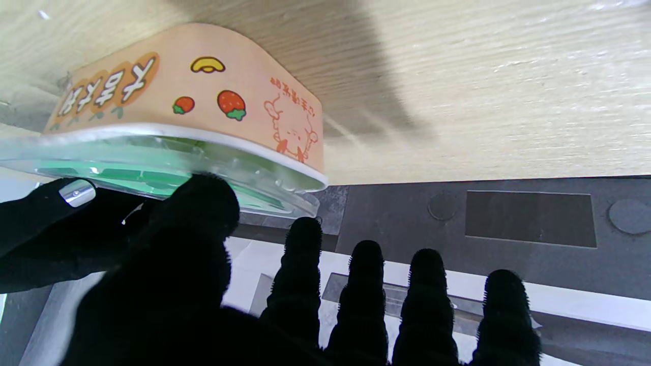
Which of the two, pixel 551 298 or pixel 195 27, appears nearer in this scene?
pixel 195 27

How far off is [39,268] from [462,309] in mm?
373

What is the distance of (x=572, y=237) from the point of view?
0.28 metres

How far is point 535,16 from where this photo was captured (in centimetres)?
10.1

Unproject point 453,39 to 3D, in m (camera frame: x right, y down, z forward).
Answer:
(0.052, -0.061, 0.116)

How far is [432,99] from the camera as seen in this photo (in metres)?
0.16

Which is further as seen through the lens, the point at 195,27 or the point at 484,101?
the point at 484,101

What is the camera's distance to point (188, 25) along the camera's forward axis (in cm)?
11.5

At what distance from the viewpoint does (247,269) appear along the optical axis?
1.588 feet

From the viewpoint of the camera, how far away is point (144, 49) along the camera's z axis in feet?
0.40

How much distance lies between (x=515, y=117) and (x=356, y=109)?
100mm

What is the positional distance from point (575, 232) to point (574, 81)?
0.22 meters

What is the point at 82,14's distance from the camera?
0.12m

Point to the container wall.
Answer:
[203,101]

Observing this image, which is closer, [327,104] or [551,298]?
[327,104]

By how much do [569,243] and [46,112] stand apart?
49.3 centimetres

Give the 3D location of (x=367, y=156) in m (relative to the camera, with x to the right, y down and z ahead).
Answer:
(0.035, -0.028, 0.265)

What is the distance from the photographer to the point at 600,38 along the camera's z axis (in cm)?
10.8
